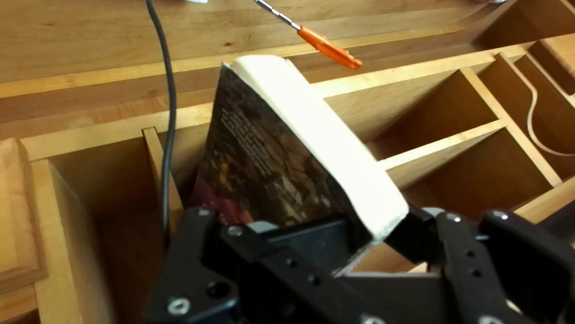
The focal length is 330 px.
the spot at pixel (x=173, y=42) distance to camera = 36.6 centimetres.
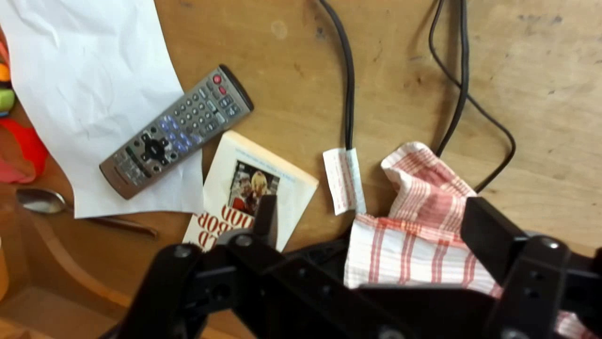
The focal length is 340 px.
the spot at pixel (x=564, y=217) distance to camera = 28.6 centimetres.
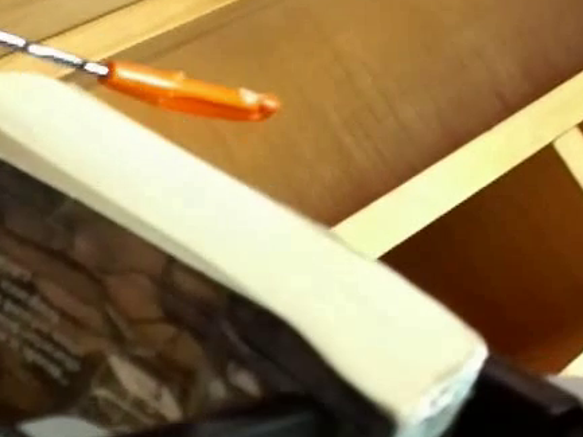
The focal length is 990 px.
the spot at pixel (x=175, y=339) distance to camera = 15.4 centimetres.
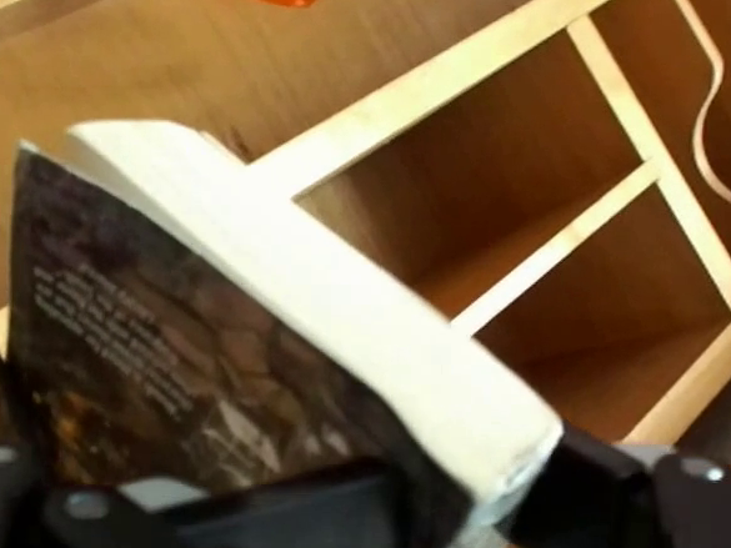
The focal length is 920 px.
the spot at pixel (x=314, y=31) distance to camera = 53.7 centimetres.
